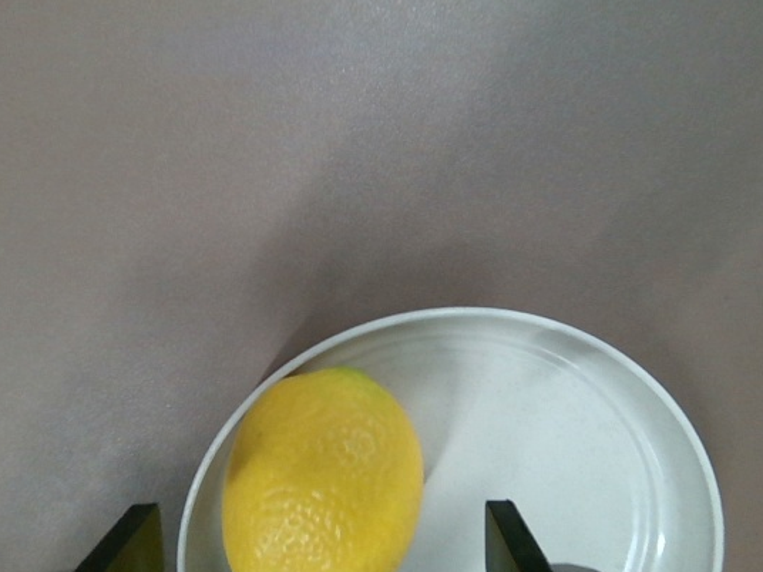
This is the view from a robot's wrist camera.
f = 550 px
<question>Does a forward move of 2.2 cm leave the gripper's fingertips short of the plate seen at (x=585, y=436)? Answer in JSON.</question>
<answer>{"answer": true}</answer>
<question>Seen from the wrist camera, is moving the lemon toward the plate seen at (x=585, y=436) a move to the right or to the left? Answer in JSON.</question>
<answer>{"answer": "right"}</answer>
